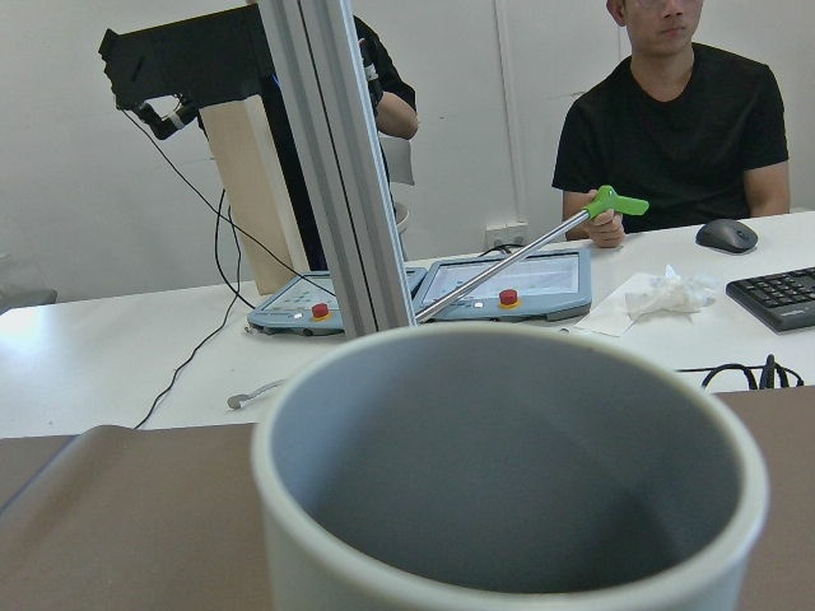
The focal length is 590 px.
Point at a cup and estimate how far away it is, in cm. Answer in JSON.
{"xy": [448, 465], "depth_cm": 14.6}
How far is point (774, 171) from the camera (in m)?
1.250
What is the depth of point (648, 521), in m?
0.127
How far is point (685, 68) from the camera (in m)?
1.255
